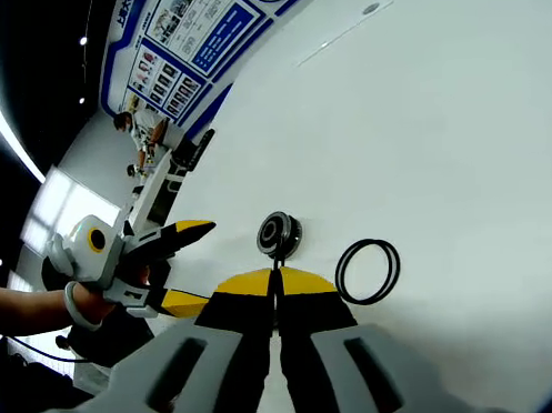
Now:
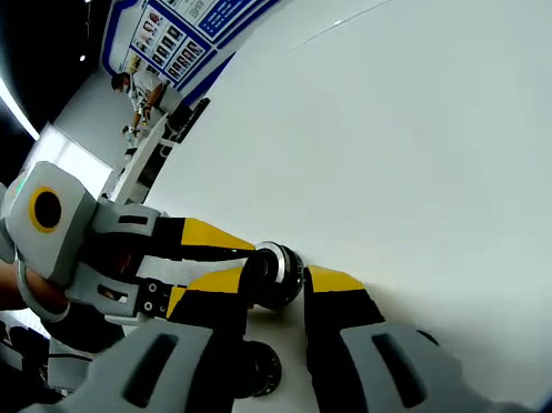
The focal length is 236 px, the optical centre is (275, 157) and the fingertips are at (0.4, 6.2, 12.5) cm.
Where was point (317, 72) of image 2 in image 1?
[304, 95]
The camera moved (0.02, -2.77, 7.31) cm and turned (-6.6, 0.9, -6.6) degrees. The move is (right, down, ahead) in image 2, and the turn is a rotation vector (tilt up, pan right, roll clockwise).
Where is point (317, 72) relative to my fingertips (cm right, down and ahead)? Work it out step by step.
Match in image 1: (304, 95)
Lens distortion: small
Without the rotation = (304, 95) rotated by (6.6, -0.9, 6.6) degrees = (310, 69)
Shift in x = 310 - 317 = -7 px, too small to triangulate
Estimated depth ≈ 27.8 cm
Right of the camera ≈ 5.2 cm
Down from the camera ≈ -10.7 cm
From the fingertips = (right, down, depth) - fingertips = (5.2, -10.7, 27.8) - (0.4, 6.2, 12.5) = (4.8, -16.9, 15.3) cm
Between the fingers? no
